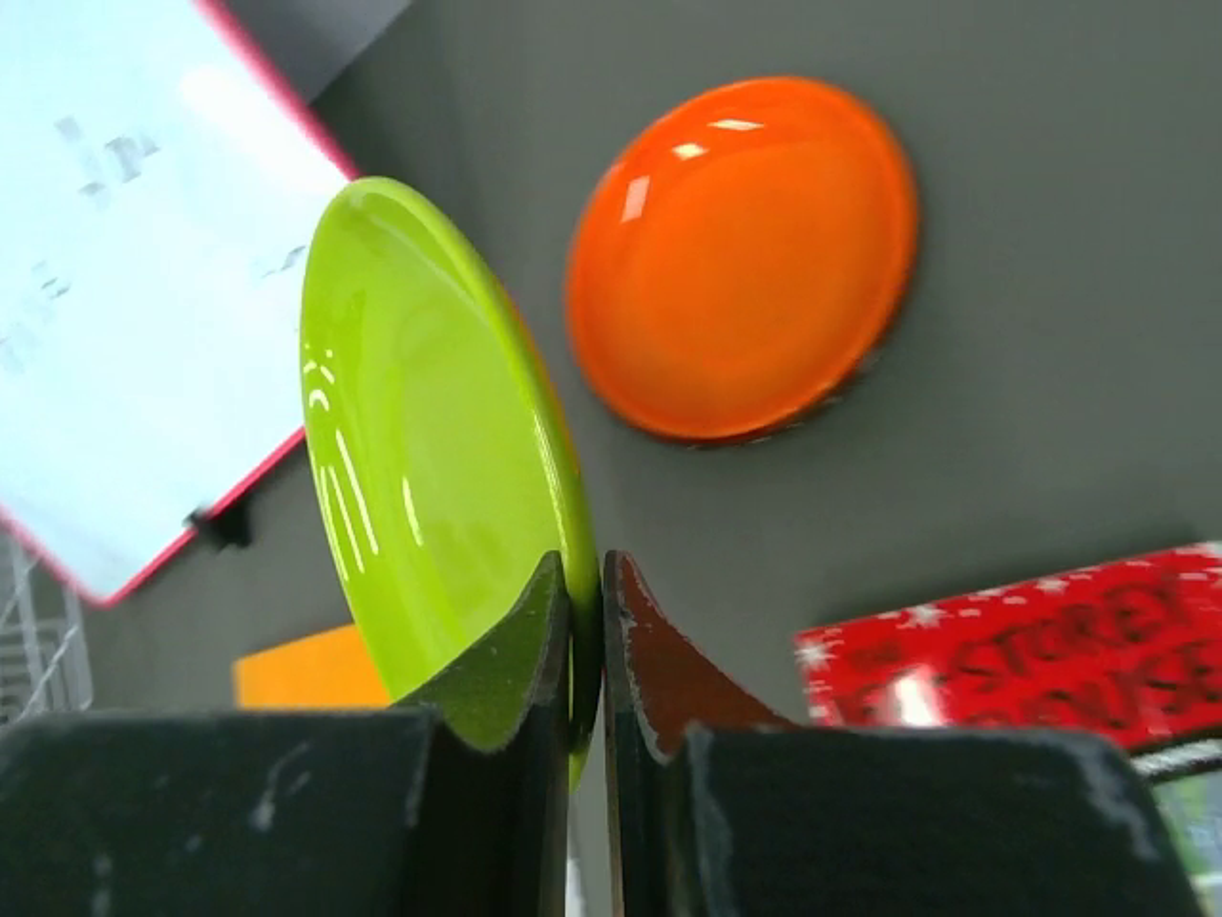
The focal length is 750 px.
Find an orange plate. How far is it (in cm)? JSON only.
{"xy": [745, 247], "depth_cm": 31.2}
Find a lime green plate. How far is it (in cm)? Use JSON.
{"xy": [447, 478], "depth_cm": 19.4}
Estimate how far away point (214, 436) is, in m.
0.46
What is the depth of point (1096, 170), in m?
0.25
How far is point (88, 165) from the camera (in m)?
0.40
